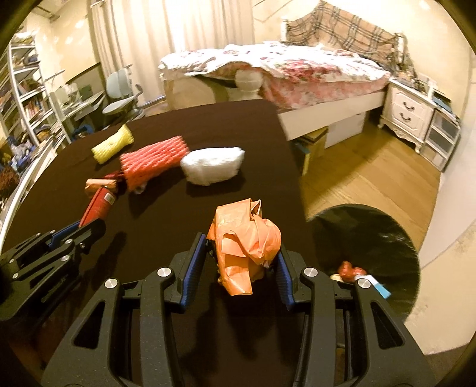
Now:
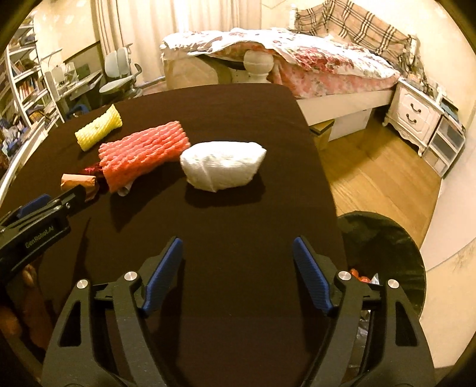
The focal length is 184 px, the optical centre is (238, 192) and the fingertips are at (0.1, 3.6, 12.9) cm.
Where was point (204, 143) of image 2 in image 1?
[199, 150]
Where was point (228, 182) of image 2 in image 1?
[217, 177]
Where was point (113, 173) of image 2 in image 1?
[132, 174]
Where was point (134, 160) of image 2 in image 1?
[148, 165]
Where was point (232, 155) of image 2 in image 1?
[219, 157]
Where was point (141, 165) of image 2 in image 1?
[153, 169]
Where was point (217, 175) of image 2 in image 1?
[208, 172]
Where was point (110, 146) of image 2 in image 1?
[129, 155]
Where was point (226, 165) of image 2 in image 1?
[213, 164]
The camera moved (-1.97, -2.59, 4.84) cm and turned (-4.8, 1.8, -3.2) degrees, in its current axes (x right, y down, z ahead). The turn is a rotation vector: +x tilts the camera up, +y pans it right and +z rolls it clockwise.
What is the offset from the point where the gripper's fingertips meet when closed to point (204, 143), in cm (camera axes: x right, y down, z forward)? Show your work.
Same point in image 1: (199, 150)
Lens distortion: too large to triangulate
Estimated depth ≈ 14.0 cm
Right of the camera = (x − centre x) × depth ÷ focal length = (204 − 238) × 14.0 ÷ 184 = -2.6 cm
Down from the camera = (y − centre y) × depth ÷ focal length = (143 − 192) × 14.0 ÷ 184 = -3.7 cm
Offset = (right, down, depth) − fingertips = (-2.6, -3.7, 14.0) − (0.1, 3.6, 12.9) = (-2.7, -7.3, 1.1) cm
Between the fingers? no
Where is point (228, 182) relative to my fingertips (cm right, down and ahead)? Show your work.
Same point in image 1: (217, 177)
Lens distortion: small
With the camera's turn undone = (217, 177) rotated by (4.8, -1.8, 3.2) degrees = (212, 160)
Disparity in y = 160 − 182 = -22 px
Pixels from centre = 160 − 192 = -32 px
Depth = (focal length × move down − pixels from centre × move ahead) ÷ disparity = (184 × (-2.59) − (-32) × 4.84) ÷ (-22) = (-476.56 − (-154.88)) ÷ (-22) = -321.68 ÷ (-22) = 14.6 cm
Right of the camera = (x − centre x) × depth ÷ focal length = (228 − 238) × 14.6 ÷ 184 = -0.8 cm
Down from the camera = (y − centre y) × depth ÷ focal length = (182 − 192) × 14.6 ÷ 184 = -0.8 cm
Offset = (right, down, depth) − fingertips = (-0.8, -0.8, 14.6) − (0.1, 3.6, 12.9) = (-0.9, -4.4, 1.7) cm
Between the fingers? no
